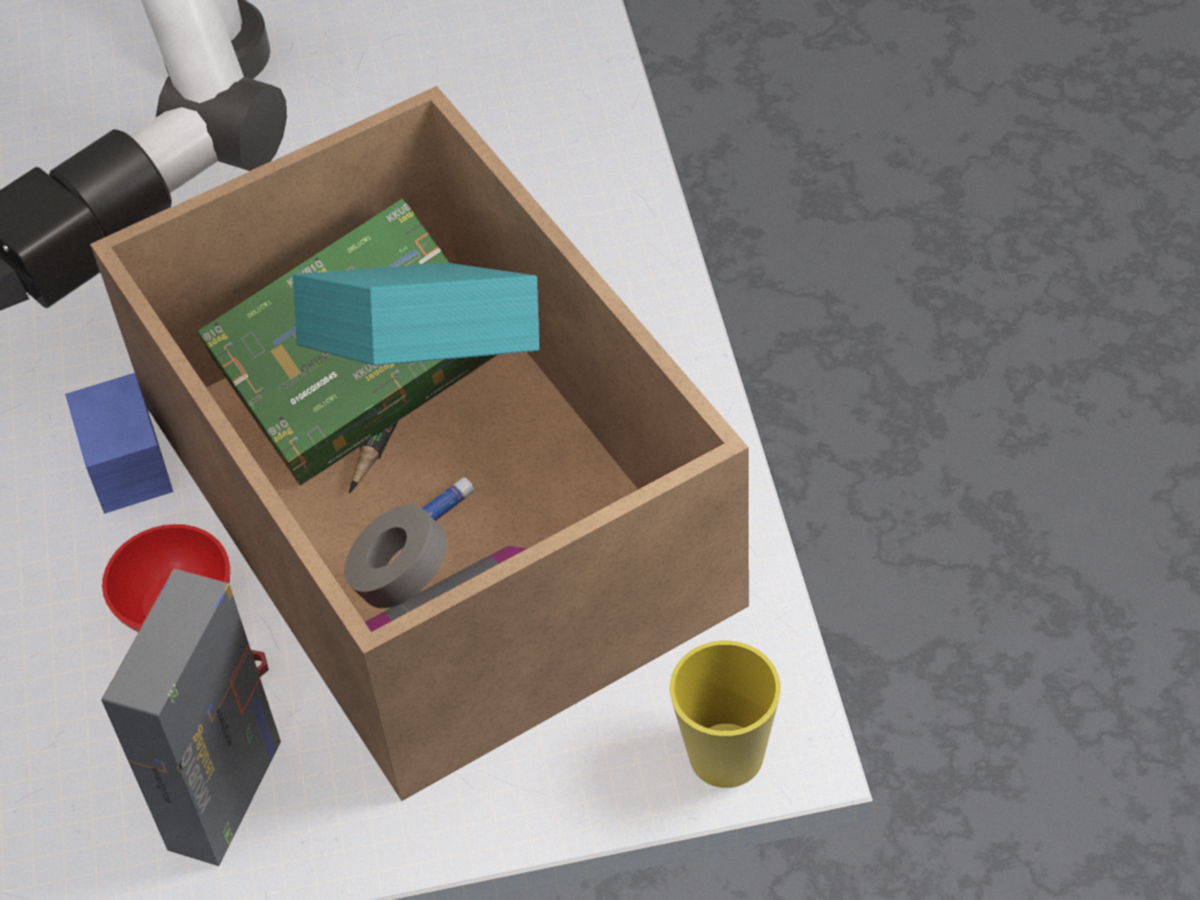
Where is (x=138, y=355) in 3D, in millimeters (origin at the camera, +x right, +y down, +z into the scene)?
(-310, -64, 1502)

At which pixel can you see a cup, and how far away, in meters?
(725, 702), 1.387 meters

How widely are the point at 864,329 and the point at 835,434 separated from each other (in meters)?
0.16

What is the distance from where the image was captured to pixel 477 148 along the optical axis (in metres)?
1.49

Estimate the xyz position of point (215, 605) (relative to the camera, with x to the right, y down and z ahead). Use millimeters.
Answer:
(-218, 88, 1267)

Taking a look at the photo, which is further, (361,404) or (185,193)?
(185,193)

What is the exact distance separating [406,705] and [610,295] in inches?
11.43

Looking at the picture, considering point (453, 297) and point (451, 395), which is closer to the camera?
point (453, 297)

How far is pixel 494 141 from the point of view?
173.9 centimetres

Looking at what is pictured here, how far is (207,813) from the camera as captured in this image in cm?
132.6

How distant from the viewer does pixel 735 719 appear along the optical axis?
139.8 cm

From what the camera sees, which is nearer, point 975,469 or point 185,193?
point 185,193

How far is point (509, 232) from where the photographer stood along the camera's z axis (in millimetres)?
1507

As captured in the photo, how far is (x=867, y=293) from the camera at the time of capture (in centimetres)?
259.5

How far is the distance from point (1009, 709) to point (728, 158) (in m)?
0.83

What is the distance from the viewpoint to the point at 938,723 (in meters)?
2.24

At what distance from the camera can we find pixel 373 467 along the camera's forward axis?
1.54m

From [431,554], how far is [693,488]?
181mm
